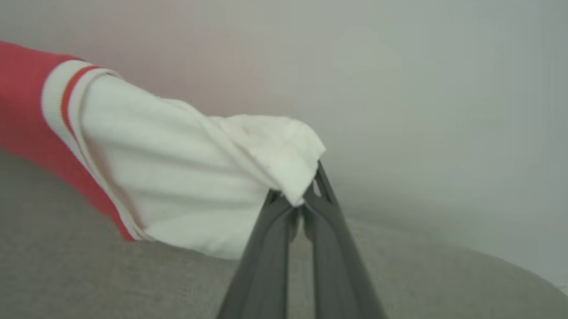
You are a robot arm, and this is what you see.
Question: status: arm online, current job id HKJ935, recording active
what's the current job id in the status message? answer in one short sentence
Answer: the current job id is HKJ935.

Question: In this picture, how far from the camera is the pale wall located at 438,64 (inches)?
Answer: about 10.6 in

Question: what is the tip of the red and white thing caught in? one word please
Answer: gripper

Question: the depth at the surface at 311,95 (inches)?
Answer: about 12.6 in

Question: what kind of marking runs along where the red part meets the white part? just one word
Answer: stripes

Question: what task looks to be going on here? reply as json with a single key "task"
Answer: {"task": "handling a piece of fabric"}

